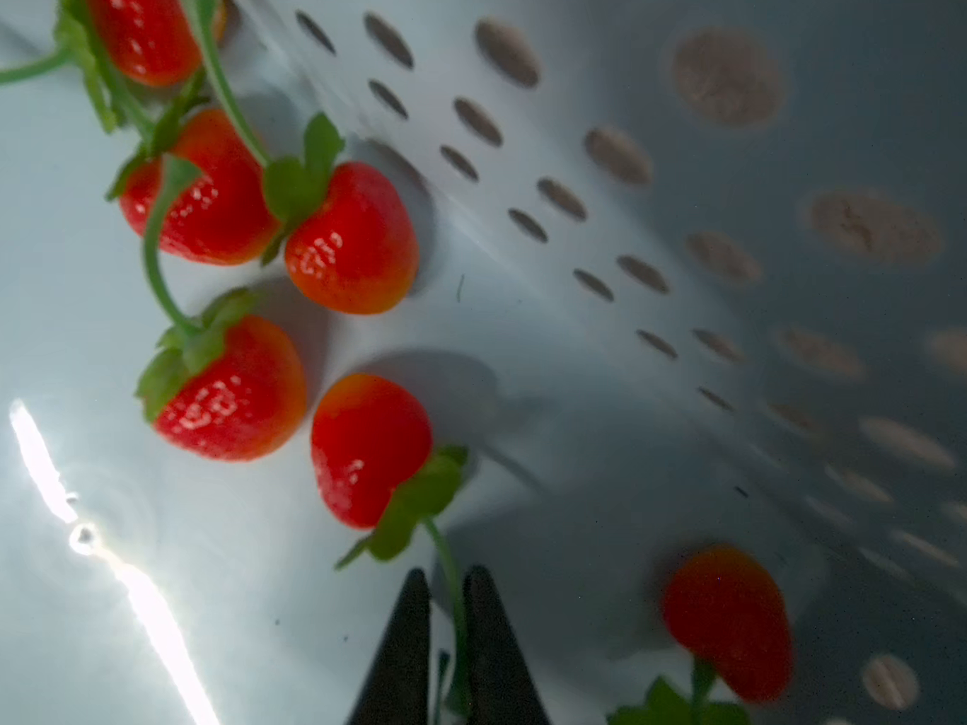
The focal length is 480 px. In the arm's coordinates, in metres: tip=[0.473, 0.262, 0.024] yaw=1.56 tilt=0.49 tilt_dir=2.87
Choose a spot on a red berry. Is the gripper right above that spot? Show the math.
Red berry: at (371, 423)
Spot straight below the gripper: (455, 588)
Error right in the picture ≈ -0.017 m
Error up in the picture ≈ 0.035 m
Picture right, in the arm's axes = (cos(yaw), sin(yaw)) = (cos(1.56), sin(1.56)) = (0.011, 1.000)
Picture up, in the arm's axes = (-sin(yaw), cos(yaw)) = (-1.000, 0.011)
Move = error right * picture right + error up * picture up = -0.017 * (0.011, 1.000) + 0.035 * (-1.000, 0.011) = (-0.035, -0.017) m
Target = tip + move = (0.473, 0.262) + (-0.035, -0.017) = (0.438, 0.245) m
Length of the move = sqrt((-0.035)^2 + (-0.017)^2) = 0.039 m
Lined up (within 0.02 m)? 0.039 >= 0.02, so no
